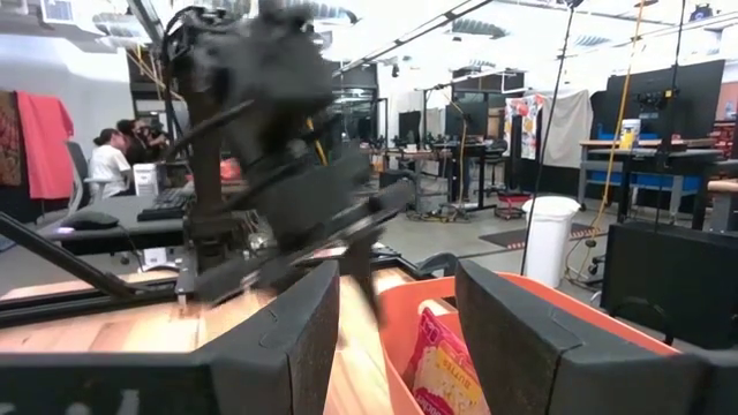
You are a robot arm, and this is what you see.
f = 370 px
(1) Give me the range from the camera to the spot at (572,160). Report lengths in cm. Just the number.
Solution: 476.1
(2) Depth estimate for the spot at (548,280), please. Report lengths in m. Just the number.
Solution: 2.583
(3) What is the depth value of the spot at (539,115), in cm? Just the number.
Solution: 452.6
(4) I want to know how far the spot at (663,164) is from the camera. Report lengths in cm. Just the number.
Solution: 223.7
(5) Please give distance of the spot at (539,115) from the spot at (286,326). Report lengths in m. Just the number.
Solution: 5.076
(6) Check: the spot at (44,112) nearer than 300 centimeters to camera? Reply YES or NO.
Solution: NO
